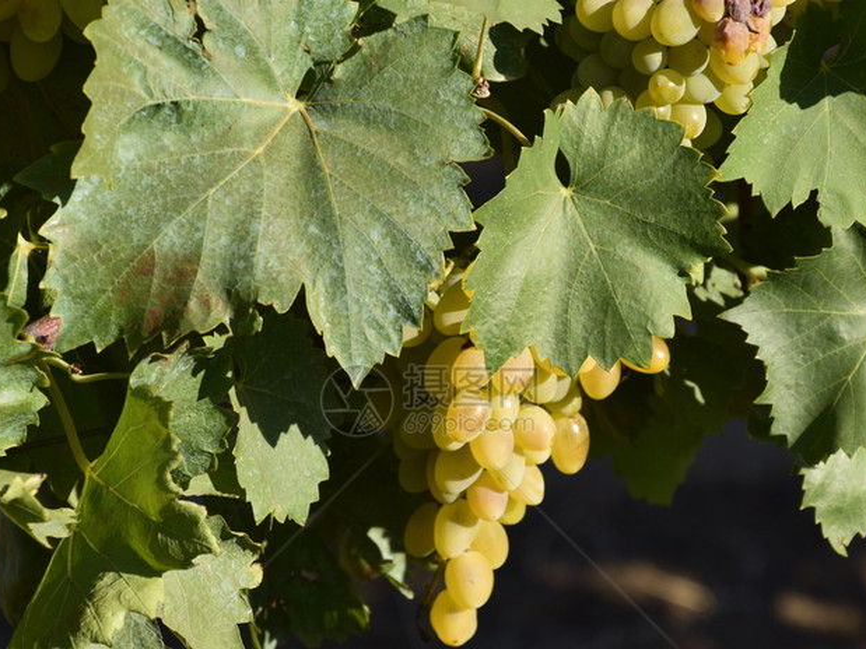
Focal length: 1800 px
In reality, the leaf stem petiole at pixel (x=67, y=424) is 3 millimeters wide.
